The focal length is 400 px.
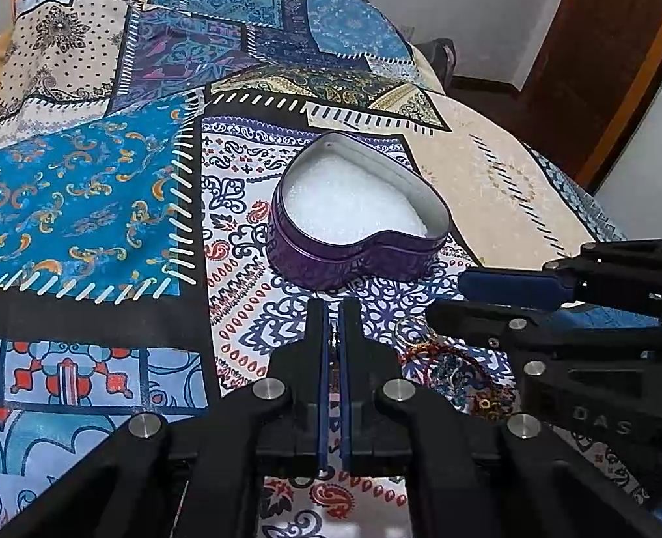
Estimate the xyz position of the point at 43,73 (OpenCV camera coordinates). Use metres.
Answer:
(-0.370, -0.231, 0.366)

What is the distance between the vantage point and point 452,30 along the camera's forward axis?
1.627m

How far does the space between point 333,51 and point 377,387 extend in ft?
2.193

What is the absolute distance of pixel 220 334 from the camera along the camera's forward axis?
184mm

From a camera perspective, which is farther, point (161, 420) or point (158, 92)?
point (158, 92)

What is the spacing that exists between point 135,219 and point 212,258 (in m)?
0.050

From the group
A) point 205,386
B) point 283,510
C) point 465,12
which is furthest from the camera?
point 465,12

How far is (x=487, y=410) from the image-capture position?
0.570 feet

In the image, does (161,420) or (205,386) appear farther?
(205,386)

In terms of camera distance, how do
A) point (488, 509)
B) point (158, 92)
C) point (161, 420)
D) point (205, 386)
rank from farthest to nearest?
1. point (158, 92)
2. point (205, 386)
3. point (161, 420)
4. point (488, 509)

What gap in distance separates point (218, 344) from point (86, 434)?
2.99 inches

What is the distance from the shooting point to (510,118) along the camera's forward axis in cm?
189.0

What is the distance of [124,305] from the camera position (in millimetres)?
171

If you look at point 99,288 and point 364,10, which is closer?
point 99,288

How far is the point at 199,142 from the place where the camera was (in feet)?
0.796

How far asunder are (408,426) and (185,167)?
0.210 metres

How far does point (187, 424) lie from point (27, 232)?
19.0 centimetres

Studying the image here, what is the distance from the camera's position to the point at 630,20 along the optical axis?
1.148 metres

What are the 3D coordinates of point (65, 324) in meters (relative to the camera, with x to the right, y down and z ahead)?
(-0.119, 0.029, 0.151)

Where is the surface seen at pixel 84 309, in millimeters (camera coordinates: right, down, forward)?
(-113, 23, 160)

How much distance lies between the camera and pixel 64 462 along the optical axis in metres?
0.119

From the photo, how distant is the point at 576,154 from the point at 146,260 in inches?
75.99

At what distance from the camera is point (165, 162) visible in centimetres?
22.7
